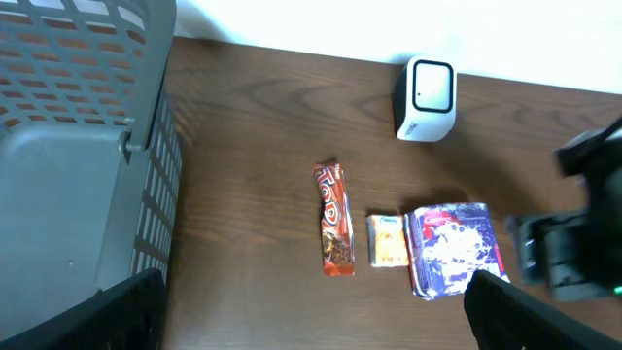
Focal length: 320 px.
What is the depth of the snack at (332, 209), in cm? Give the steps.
Actual size: about 16.3 cm
Opposite edges: (328, 164), (340, 274)
Size in the image = sqrt((340 - 328)^2 + (274 - 164)^2) = 111 px
Depth = focal length * actual size / size in the image = 320 * 16.3 / 111 = 47.0 cm
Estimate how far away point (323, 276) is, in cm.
45.7
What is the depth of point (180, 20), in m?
0.533
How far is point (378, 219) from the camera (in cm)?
47.3
